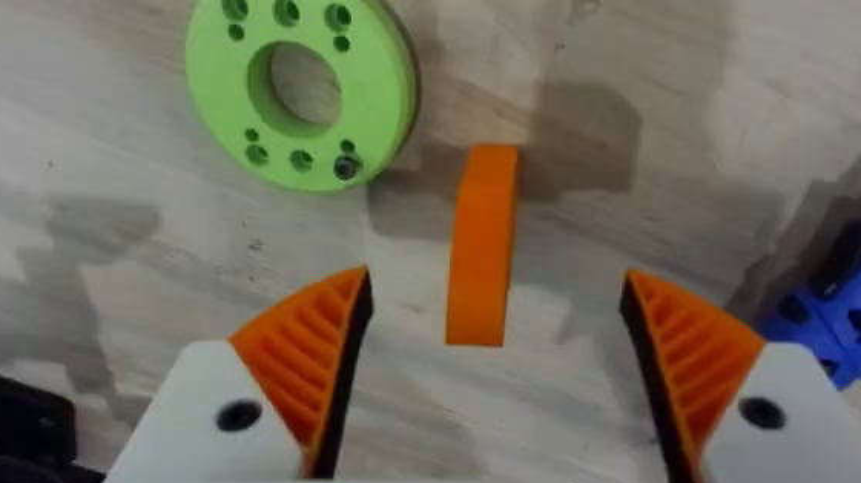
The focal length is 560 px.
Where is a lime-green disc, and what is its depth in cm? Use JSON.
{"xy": [307, 155], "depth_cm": 24.2}
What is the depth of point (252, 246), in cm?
28.4
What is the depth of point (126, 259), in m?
0.297
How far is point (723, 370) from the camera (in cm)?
12.4
